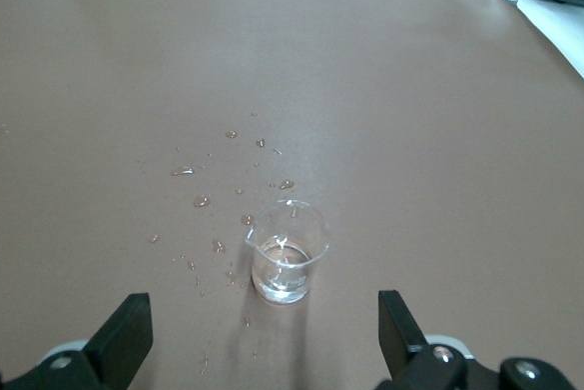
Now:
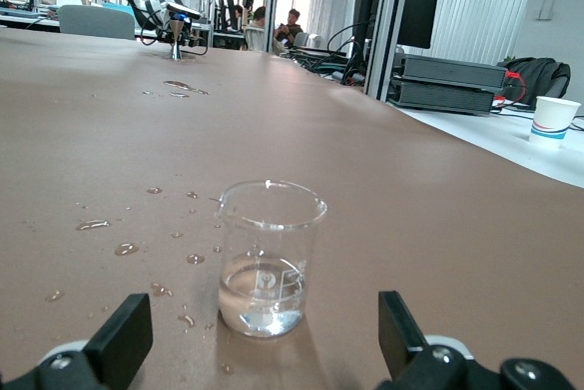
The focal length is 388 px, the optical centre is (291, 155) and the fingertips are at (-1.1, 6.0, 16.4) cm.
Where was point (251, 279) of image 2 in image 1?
[274, 260]
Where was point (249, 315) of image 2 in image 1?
[266, 287]
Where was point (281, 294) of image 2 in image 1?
[289, 279]
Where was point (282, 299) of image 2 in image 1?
[289, 282]
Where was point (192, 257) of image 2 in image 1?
[246, 217]
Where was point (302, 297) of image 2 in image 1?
[306, 282]
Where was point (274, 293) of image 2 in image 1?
[284, 277]
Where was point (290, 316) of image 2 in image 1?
[294, 294]
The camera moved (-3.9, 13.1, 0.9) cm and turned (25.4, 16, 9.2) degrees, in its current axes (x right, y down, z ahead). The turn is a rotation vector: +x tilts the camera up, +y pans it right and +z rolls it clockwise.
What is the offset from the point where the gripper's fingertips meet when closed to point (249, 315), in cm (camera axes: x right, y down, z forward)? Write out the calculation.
Same point in image 1: (266, 287)
Lens distortion: small
With the camera's turn undone = (266, 287) rotated by (-25.4, -16, -9.2) degrees = (171, 566)
Disparity in y = 566 − 315 = 251 px
Pixels from centre = 566 − 155 = 411 px
Depth = (focal length × move down − pixels from centre × move ahead) ÷ disparity = (388 × 13.1 − 411 × 0.9) ÷ 251 = (5082.8 − 369.9) ÷ 251 = 4712.9 ÷ 251 = 18.8 cm
Right of the camera = (x − centre x) × depth ÷ focal length = (249 − 291) × 18.8 ÷ 388 = -2.0 cm
Down from the camera = (y − centre y) × depth ÷ focal length = (315 − 155) × 18.8 ÷ 388 = 7.8 cm
From the fingertips = (right, down, depth) − fingertips = (-2.0, 7.8, 18.8) − (-1.1, 6.0, 16.4) = (-0.9, 1.8, 2.4) cm
Would the fingertips close on that exact spot? no
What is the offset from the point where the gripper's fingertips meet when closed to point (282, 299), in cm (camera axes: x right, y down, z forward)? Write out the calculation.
Same point in image 1: (289, 282)
Lens distortion: small
With the camera's turn undone = (289, 282) rotated by (-25.4, -16, -9.2) degrees = (203, 544)
Disparity in y = 544 − 299 = 245 px
Pixels from centre = 544 − 155 = 389 px
Depth = (focal length × move down − pixels from centre × move ahead) ÷ disparity = (388 × 13.1 − 389 × 0.9) ÷ 245 = (5082.8 − 350.1) ÷ 245 = 4732.7 ÷ 245 = 19.3 cm
Right of the camera = (x − centre x) × depth ÷ focal length = (282 − 291) × 19.3 ÷ 388 = -0.4 cm
Down from the camera = (y − centre y) × depth ÷ focal length = (299 − 155) × 19.3 ÷ 388 = 7.2 cm
From the fingertips = (right, down, depth) − fingertips = (-0.4, 7.2, 19.3) − (-1.1, 6.0, 16.4) = (0.7, 1.2, 2.9) cm
Would the fingertips close on that exact spot? no
